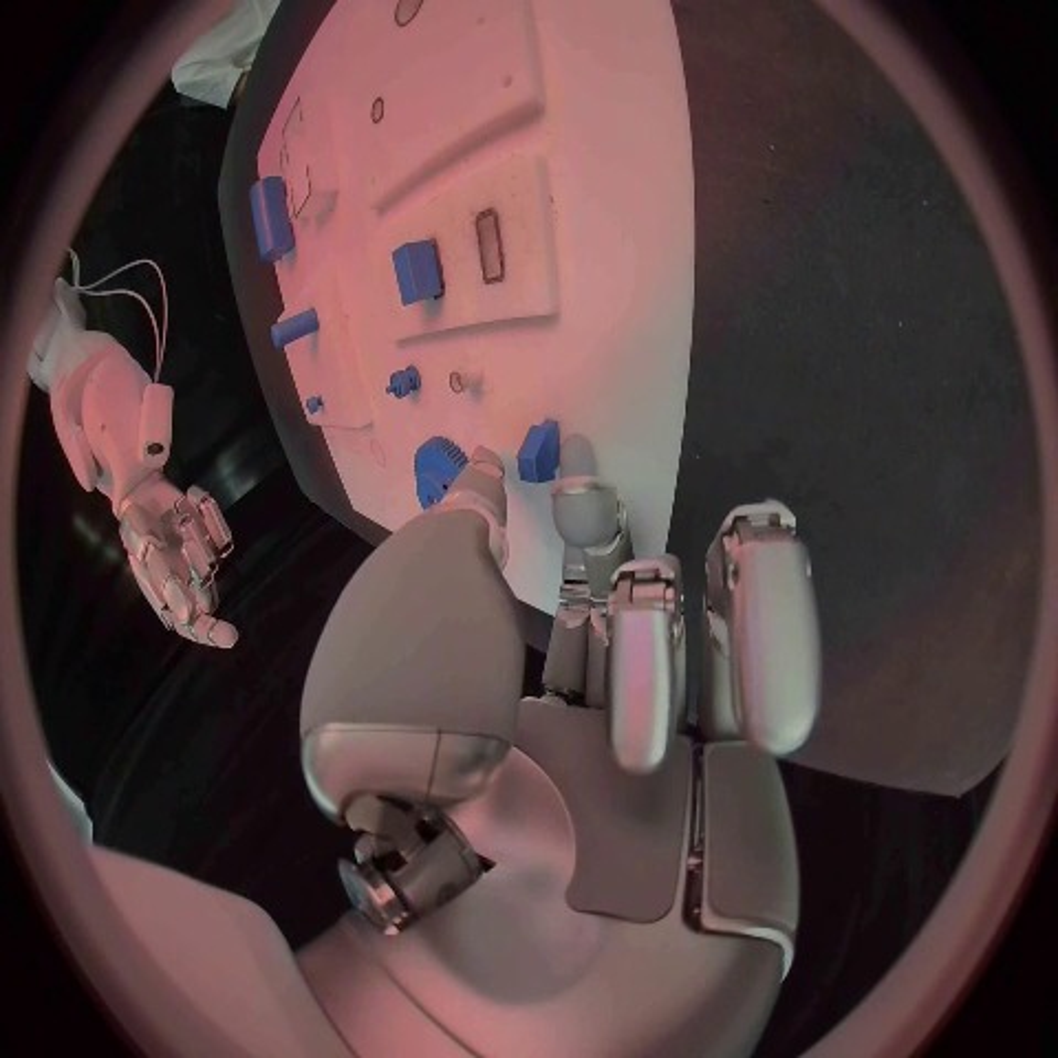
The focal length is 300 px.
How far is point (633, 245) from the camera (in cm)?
8.5
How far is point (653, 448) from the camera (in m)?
0.12
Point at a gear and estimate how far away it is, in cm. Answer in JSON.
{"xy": [439, 468], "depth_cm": 18.3}
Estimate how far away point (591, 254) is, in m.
0.09
